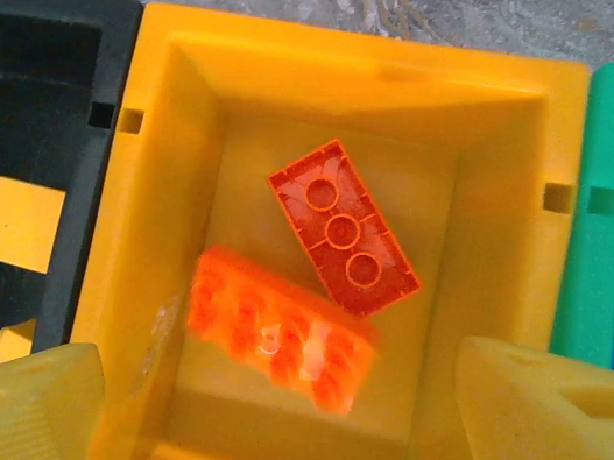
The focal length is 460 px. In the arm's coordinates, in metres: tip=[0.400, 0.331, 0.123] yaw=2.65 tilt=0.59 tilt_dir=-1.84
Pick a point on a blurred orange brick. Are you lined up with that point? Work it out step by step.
Blurred orange brick: pixel (283, 328)
Where the gripper would land: (301, 322)
Error right in the picture ≈ -0.006 m
Error up in the picture ≈ -0.002 m
Picture right, in the arm's axes = (cos(yaw), sin(yaw)) = (cos(2.65), sin(2.65)) = (-0.882, 0.472)
Picture up, in the arm's axes = (-sin(yaw), cos(yaw)) = (-0.472, -0.882)
Move = error right * picture right + error up * picture up = -0.006 * (-0.882, 0.472) + (-0.002) * (-0.472, -0.882) = (0.006, -0.001) m
Goal = tip + move = (0.400, 0.331) + (0.006, -0.001) = (0.406, 0.330) m
Length of the move = sqrt(0.006^2 + (-0.001)^2) = 0.006 m
Lined up (within 0.02 m)? 0.006 < 0.02, so yes
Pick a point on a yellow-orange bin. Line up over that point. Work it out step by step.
Yellow-orange bin: pixel (364, 55)
Where the gripper would land: (301, 322)
Error right in the picture ≈ 0.022 m
Error up in the picture ≈ 0.074 m
Picture right, in the arm's axes = (cos(yaw), sin(yaw)) = (cos(2.65), sin(2.65)) = (-0.882, 0.472)
Picture up, in the arm's axes = (-sin(yaw), cos(yaw)) = (-0.472, -0.882)
Move = error right * picture right + error up * picture up = 0.022 * (-0.882, 0.472) + 0.074 * (-0.472, -0.882) = (-0.054, -0.055) m
Goal = tip + move = (0.400, 0.331) + (-0.054, -0.055) = (0.346, 0.276) m
Length of the move = sqrt((-0.054)^2 + (-0.055)^2) = 0.077 m
Lined up before the move (within 0.02 m)? 0.077 >= 0.02, so no
